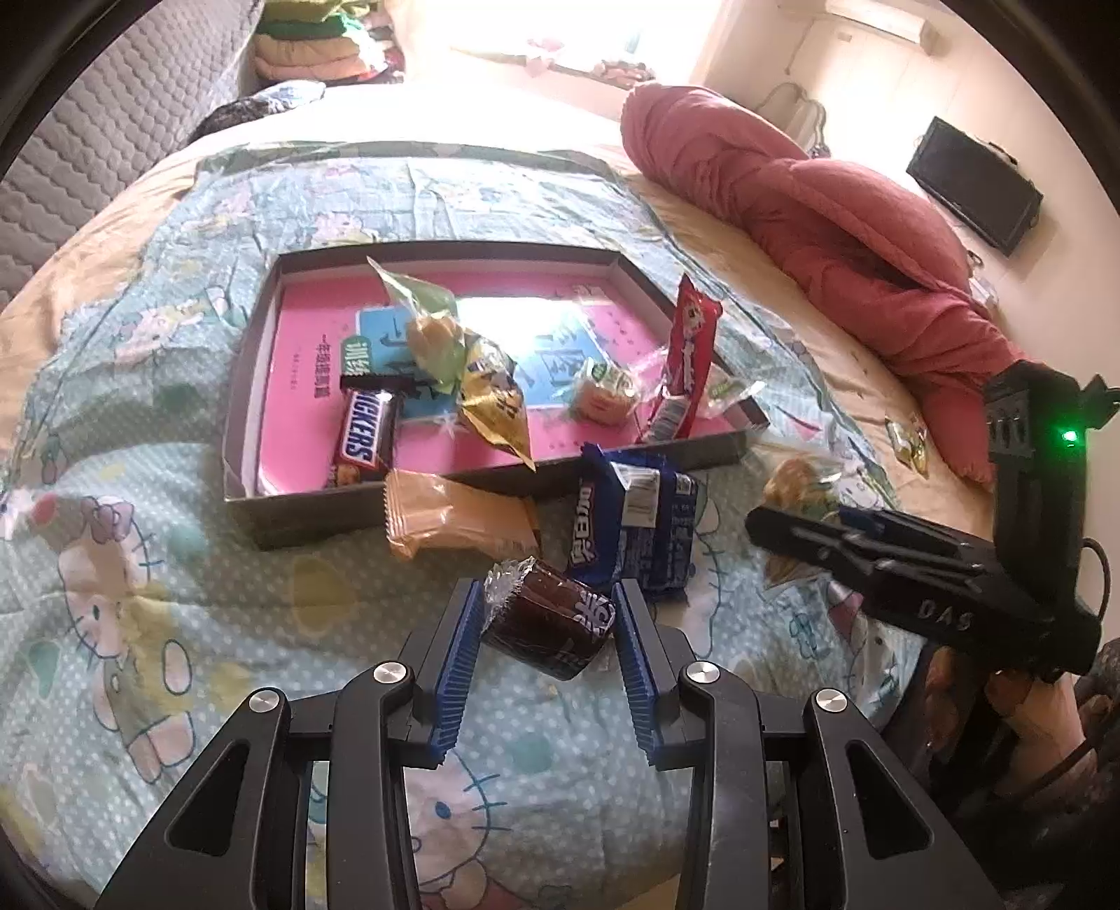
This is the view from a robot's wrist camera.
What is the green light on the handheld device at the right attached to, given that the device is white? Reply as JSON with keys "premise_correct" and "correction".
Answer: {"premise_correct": false, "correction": "The device with the green light is black, not white; the light is on its upright body."}
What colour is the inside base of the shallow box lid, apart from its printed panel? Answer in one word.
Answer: Pink
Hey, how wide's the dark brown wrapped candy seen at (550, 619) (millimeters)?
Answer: 36 mm
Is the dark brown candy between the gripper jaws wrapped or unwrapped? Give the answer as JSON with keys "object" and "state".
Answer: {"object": "dark brown candy", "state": "wrapped"}
